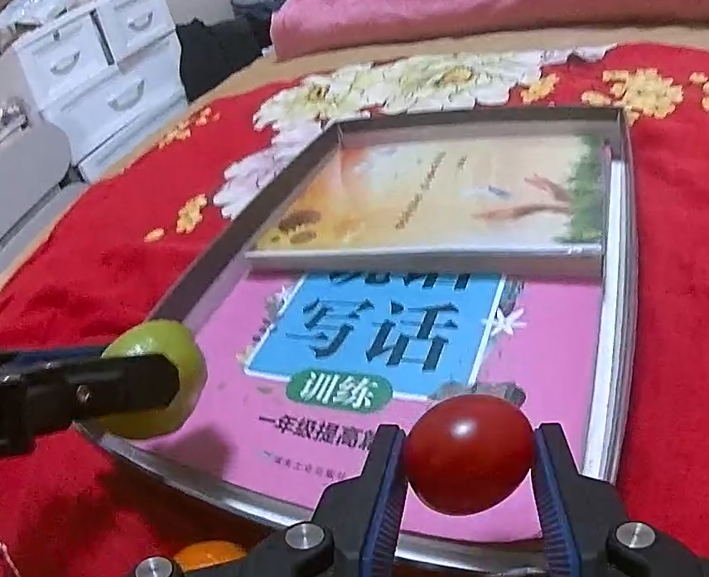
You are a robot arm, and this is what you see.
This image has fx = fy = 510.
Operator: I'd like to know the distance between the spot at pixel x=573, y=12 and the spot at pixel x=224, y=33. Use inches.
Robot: 53.5 inches
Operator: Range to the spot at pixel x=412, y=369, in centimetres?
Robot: 21.1 centimetres
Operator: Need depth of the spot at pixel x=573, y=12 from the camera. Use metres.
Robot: 0.559 metres
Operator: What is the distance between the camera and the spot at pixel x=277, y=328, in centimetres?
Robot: 26.3 centimetres
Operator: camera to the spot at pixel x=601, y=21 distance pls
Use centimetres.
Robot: 55.3 centimetres
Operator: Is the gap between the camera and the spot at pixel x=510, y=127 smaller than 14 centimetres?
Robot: no
